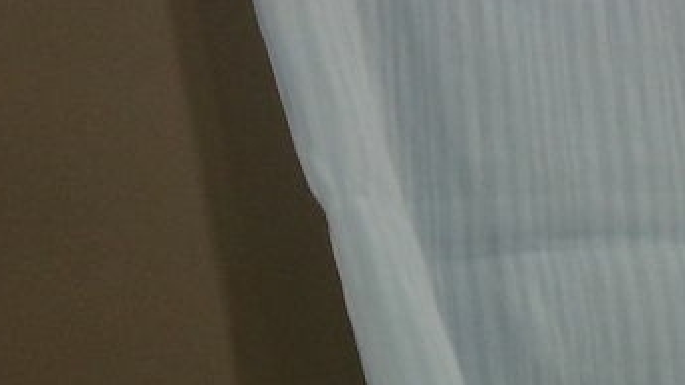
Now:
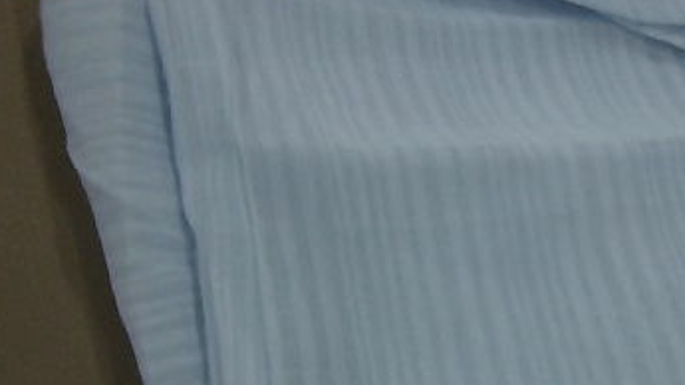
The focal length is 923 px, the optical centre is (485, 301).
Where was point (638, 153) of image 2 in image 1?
out of view
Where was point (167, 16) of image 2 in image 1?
out of view
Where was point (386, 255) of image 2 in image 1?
out of view
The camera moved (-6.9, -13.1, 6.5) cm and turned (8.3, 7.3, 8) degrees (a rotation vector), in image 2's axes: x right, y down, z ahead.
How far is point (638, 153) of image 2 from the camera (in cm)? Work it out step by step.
Same point in image 1: out of view, so can't triangulate
Estimated depth ≈ 21.6 cm
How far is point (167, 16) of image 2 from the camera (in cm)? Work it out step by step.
Same point in image 1: out of view, so can't triangulate
Estimated depth ≈ 20.1 cm
